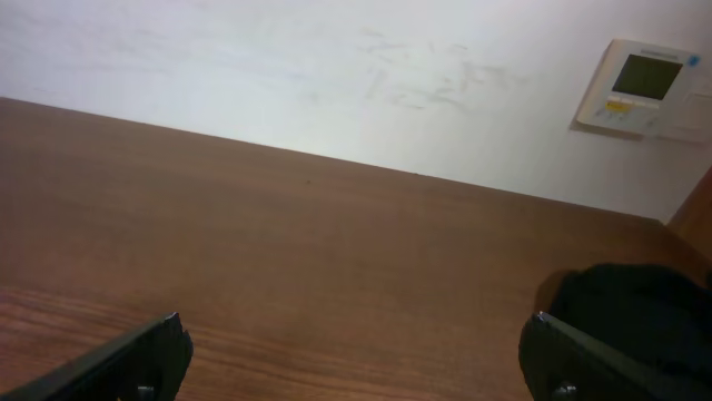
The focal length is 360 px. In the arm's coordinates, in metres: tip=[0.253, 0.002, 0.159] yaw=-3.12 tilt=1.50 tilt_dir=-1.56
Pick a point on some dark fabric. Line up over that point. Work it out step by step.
Dark fabric: at (634, 304)
Spot straight below the gripper: below the image
Offset right in the image ≈ 0.288 m
Offset up in the image ≈ 0.184 m
Image right, in the arm's axes = (cos(yaw), sin(yaw)) = (cos(-3.12), sin(-3.12)) = (-1.000, -0.022)
Image up, in the arm's axes = (-sin(yaw), cos(yaw)) = (0.022, -1.000)
Move = offset right × image right + offset up × image up = 0.288 × (-1.000, -0.022) + 0.184 × (0.022, -1.000) = (-0.284, -0.190) m
Target = tip + move = (0.253, 0.002) + (-0.284, -0.190) = (-0.031, -0.188) m
Distance to move = √((-0.284)² + (-0.190)²) = 0.342 m
Lined up before moving (within 0.02 m)? 0.342 ≥ 0.02, so no
